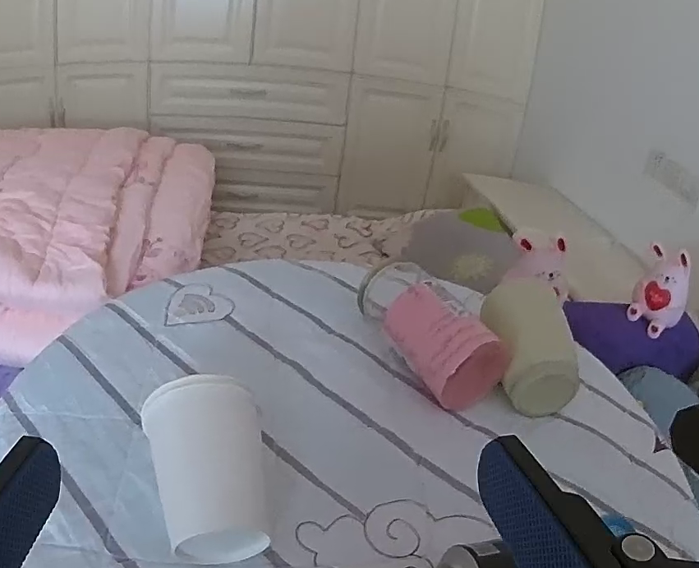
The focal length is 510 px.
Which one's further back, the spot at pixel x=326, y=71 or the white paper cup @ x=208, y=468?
spot at pixel x=326, y=71
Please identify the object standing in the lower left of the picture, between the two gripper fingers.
The object is a white cup.
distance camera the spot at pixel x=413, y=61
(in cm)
187.2
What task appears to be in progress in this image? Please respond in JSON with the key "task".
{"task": "handling or arranging cups on a striped cloth surface with a gripper"}
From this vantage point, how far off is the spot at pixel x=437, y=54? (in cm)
186.9
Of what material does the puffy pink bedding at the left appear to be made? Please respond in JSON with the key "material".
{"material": "fabric"}
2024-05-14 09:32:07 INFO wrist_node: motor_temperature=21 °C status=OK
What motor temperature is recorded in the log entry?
The recorded motor temperature is 21 °C.
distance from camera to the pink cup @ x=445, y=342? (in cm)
36.7
